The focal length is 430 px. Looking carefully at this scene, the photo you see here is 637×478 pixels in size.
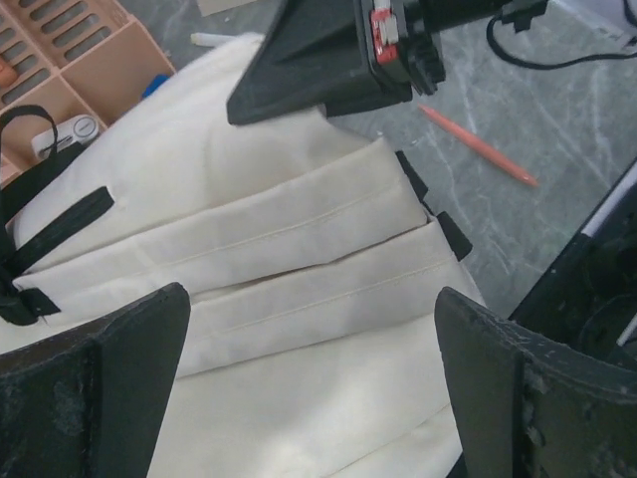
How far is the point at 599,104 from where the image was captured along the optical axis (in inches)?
17.59

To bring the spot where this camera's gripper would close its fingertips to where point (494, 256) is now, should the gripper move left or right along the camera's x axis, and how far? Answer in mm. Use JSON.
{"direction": "right", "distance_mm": 172}

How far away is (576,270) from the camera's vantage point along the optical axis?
1.291 feet

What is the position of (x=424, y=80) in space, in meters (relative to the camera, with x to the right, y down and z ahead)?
(0.048, -0.072, 0.193)

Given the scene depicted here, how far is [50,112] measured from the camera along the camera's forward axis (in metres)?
0.392

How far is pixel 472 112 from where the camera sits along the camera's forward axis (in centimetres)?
44.9

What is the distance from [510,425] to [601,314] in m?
0.367

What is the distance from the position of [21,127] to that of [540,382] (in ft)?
1.481

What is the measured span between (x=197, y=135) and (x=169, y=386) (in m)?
0.141

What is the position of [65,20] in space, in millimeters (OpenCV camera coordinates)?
(-287, -247, 490)

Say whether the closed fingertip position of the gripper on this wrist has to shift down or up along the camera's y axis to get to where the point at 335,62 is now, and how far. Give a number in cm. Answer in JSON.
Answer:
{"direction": "up", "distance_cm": 9.7}

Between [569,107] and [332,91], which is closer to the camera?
[332,91]

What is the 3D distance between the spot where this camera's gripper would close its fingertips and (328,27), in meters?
0.118

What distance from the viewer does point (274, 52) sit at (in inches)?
8.13

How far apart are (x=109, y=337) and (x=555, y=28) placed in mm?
554

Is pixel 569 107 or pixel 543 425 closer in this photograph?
pixel 543 425

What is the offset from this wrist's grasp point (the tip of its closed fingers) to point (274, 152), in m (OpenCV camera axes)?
(-0.019, -0.061, 0.066)

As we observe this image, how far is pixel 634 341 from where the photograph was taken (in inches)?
15.26

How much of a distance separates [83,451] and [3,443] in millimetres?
24

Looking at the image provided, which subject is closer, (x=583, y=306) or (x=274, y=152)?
(x=274, y=152)

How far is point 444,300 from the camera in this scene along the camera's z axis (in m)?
0.135

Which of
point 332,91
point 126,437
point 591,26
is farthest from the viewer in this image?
point 591,26

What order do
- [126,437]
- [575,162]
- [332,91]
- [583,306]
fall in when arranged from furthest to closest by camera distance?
1. [575,162]
2. [583,306]
3. [332,91]
4. [126,437]

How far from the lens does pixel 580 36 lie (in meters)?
0.469

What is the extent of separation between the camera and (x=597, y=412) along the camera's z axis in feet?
0.192

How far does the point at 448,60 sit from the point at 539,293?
10.41 inches

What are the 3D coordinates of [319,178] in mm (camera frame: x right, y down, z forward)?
(1, -29, 210)
